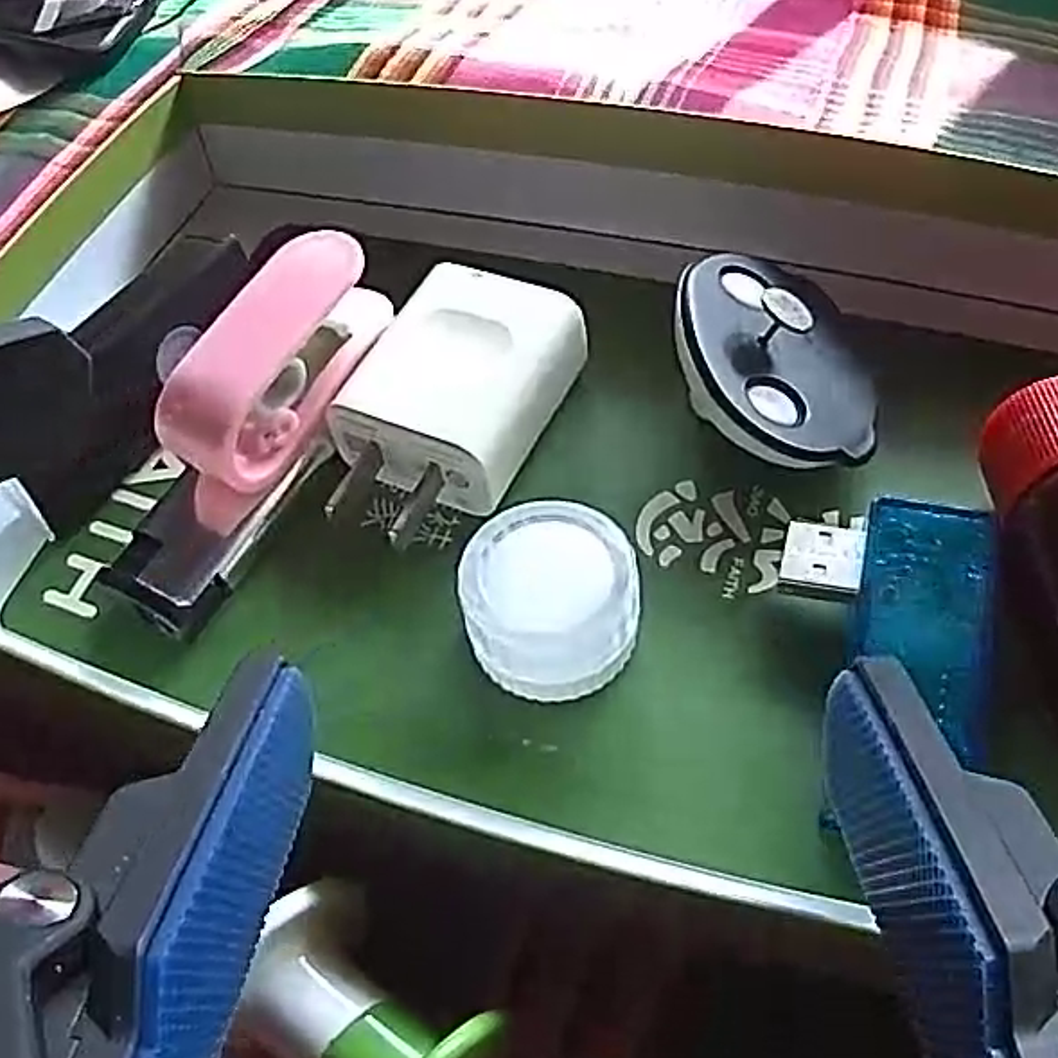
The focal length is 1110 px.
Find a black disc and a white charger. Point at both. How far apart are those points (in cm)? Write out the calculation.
Black disc: at (775, 360), depth ≈ 19.2 cm
White charger: at (460, 387), depth ≈ 19.1 cm
Difference in the image plane ≈ 5.5 cm
Depth difference = 19.2 - 19.1 = 0.1 cm
Total distance = sqrt(difference in the image plane^2 + depth difference^2) = sqrt(5.5^2 + 0.1^2) = 5.5 cm
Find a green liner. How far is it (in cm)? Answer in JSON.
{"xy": [748, 746], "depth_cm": 16.3}
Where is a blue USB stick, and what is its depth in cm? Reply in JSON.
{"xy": [900, 584], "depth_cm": 16.4}
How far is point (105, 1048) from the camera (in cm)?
6.3
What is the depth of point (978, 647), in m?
0.155
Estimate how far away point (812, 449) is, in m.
0.182
